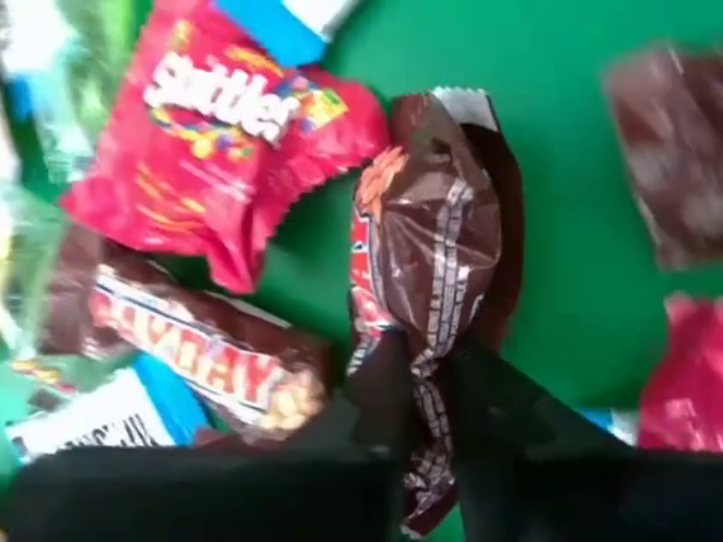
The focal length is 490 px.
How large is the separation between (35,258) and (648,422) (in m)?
0.181

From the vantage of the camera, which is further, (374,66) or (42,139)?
(42,139)

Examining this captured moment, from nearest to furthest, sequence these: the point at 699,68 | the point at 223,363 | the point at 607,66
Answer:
the point at 699,68, the point at 607,66, the point at 223,363

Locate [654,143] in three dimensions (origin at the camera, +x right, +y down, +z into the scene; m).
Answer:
(0.051, -0.022, 0.084)

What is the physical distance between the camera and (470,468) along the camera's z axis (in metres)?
0.087

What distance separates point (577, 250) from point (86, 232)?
13.8 centimetres

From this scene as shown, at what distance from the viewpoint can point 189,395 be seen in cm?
15.1

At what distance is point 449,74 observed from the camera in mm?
112

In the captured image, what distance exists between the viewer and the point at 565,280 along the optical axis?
0.107 m

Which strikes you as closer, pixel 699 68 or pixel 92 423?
pixel 699 68

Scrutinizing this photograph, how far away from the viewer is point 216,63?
120mm

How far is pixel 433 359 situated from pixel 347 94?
0.215 feet

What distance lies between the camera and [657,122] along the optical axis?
8.3cm

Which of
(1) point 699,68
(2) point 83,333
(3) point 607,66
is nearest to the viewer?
(1) point 699,68

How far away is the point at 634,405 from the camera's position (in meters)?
0.105

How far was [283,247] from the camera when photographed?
0.135 meters

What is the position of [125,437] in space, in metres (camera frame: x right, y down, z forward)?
(-0.077, 0.054, 0.158)

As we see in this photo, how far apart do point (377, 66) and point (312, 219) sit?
4.1cm

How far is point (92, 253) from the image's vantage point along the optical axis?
5.75 inches

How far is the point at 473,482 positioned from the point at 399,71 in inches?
3.58

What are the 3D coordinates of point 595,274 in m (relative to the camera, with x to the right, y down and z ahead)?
(0.051, 0.001, 0.105)

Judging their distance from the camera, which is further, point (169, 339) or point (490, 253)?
point (169, 339)

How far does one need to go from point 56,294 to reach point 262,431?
82 mm
